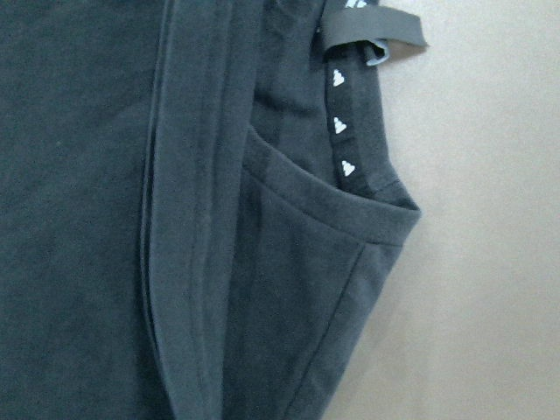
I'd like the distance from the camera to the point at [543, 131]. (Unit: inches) Close to 8 in.
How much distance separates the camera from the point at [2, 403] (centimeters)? It's 14 cm away.
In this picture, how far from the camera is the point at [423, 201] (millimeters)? The point at [423, 201] sits about 179 mm away.
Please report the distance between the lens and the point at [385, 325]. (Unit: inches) I'd estimate 7 in.
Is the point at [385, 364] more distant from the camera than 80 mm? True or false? True.
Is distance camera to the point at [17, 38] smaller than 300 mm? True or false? True.
